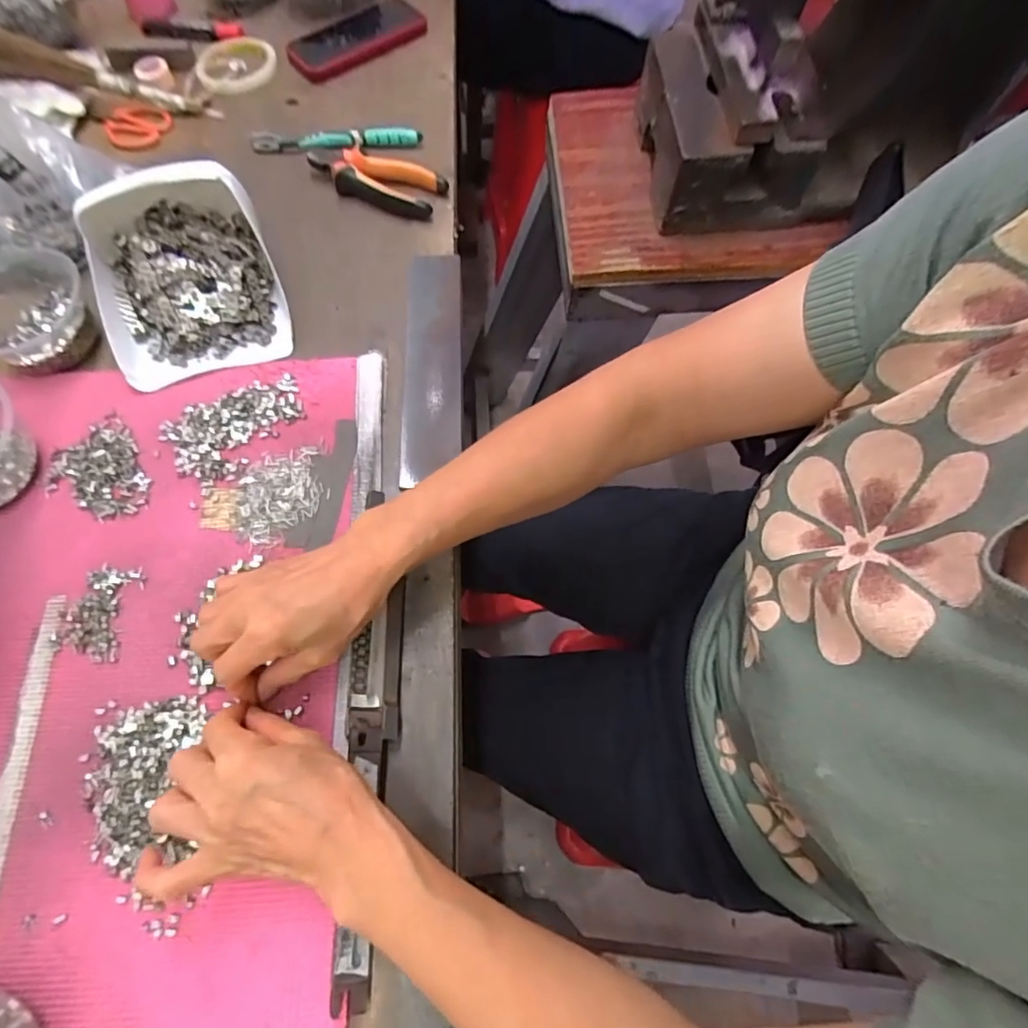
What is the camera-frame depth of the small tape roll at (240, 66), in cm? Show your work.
Edge pixels: (194, 66), (277, 66)
Physical size across the line of sight ≈ 10.1 cm
Size in pixels = 277 − 194 = 83 px
Focal length ≈ 550 px
Depth = focal length × physical size / size in pixels = 550 × 10.1 / 83 = 66.9 cm
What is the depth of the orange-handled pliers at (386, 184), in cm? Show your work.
Edge pixels: (306, 158), (432, 204)
Physical size across the line of sight ≈ 13.7 cm
Size in pixels = √((432 − 306)² + (204 − 158)²) = 134 px
Depth = focal length × physical size / size in pixels = 550 × 13.7 / 134 = 56.2 cm
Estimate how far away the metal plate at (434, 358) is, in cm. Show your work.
Edge pixels: (437, 255), (430, 475)
Physical size across the line of sight ≈ 19.4 cm
Size in pixels = √((437 − 430)² + (475 − 255)²) = 220 px
Depth = focal length × physical size / size in pixels = 550 × 19.4 / 220 = 48.5 cm
